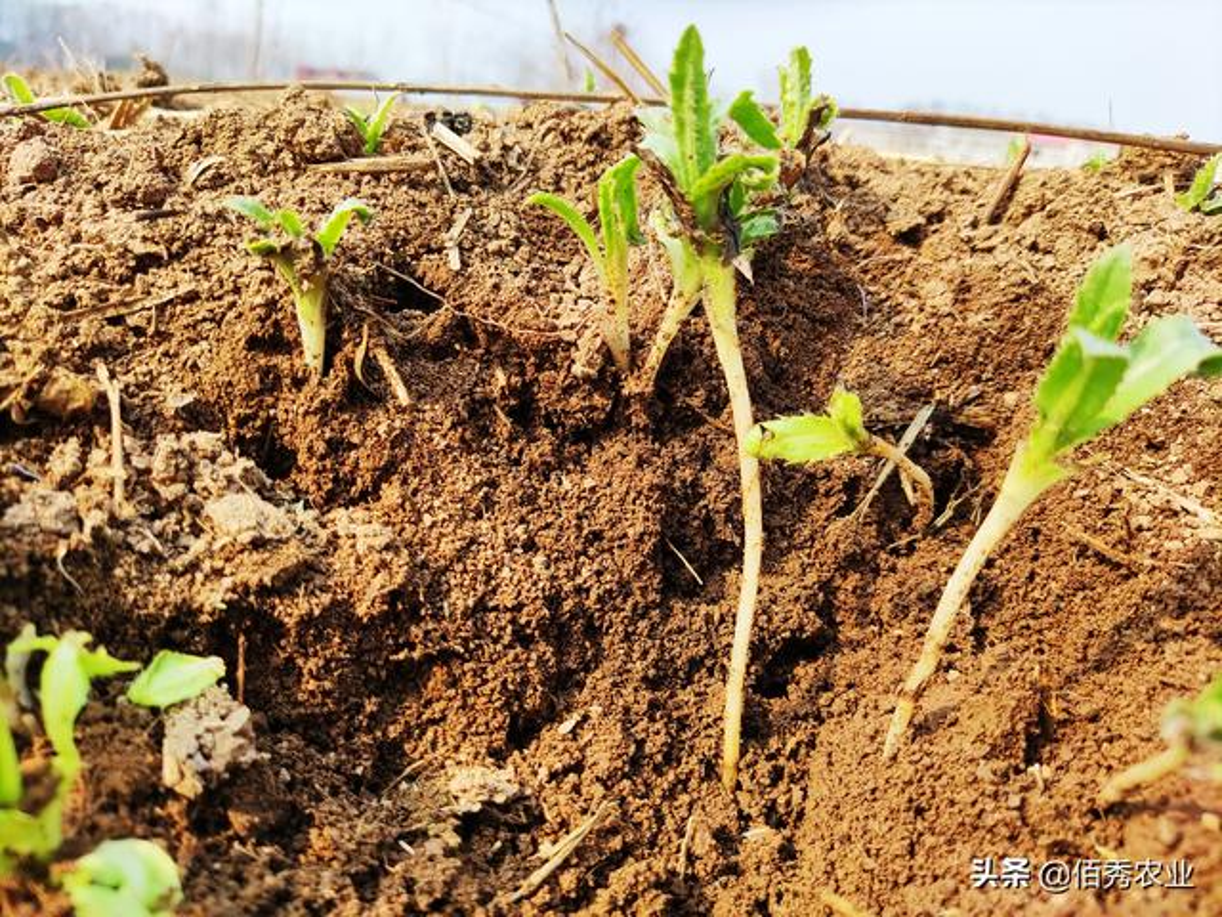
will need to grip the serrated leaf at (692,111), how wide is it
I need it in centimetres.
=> Around 0.8 cm across.
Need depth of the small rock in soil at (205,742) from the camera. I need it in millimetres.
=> The camera is 260 mm from the small rock in soil at (205,742).
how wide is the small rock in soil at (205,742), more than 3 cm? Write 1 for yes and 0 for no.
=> 0
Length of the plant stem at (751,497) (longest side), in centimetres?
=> About 11.9 cm.
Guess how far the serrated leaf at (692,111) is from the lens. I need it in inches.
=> Maybe 10.9 in.
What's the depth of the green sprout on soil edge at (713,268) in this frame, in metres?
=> Maybe 0.289 m.
